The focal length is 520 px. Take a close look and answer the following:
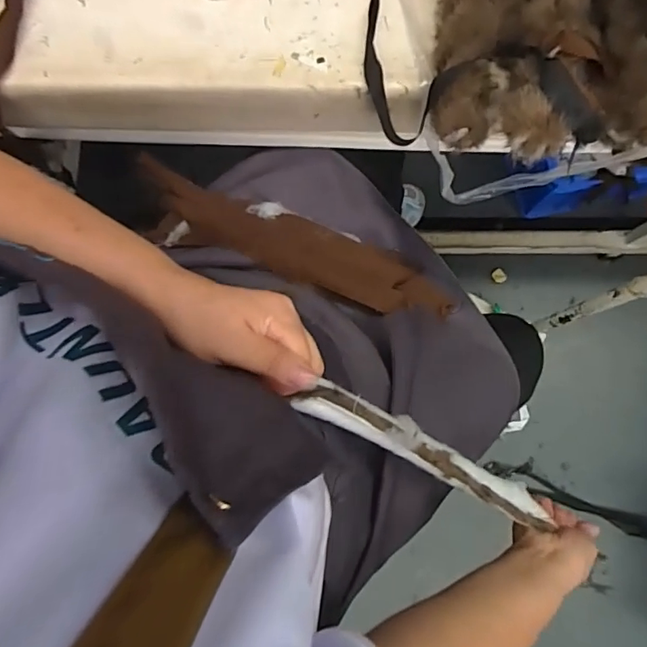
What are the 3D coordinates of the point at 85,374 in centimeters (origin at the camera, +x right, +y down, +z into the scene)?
(-10.8, 2.3, 24.2)

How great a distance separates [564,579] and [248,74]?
1.707 feet

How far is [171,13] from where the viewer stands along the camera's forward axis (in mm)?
462

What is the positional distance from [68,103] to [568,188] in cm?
90.6

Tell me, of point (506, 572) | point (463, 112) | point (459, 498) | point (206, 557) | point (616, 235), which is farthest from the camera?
point (459, 498)

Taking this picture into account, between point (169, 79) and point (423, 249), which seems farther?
point (423, 249)

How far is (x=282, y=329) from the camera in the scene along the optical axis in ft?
1.082

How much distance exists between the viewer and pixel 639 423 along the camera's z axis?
45.50 inches

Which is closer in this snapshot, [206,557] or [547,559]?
[206,557]

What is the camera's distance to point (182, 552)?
7.37 inches

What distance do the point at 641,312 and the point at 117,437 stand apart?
1.259 metres

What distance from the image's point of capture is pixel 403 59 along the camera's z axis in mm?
438

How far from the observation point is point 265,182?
54.4 cm

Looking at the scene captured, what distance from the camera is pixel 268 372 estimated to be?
0.322 metres

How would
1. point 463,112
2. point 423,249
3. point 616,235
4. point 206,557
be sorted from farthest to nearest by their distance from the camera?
point 616,235
point 423,249
point 463,112
point 206,557

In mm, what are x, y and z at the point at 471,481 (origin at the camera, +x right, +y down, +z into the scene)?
(128, 134, 442)

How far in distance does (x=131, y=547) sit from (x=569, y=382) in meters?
1.192

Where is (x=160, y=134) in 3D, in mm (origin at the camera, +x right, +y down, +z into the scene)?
(-172, -203, 550)

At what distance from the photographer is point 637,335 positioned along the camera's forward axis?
1175mm

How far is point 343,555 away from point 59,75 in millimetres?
467

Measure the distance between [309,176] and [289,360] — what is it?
0.281 m

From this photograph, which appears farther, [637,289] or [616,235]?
[616,235]

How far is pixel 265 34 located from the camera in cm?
45.3
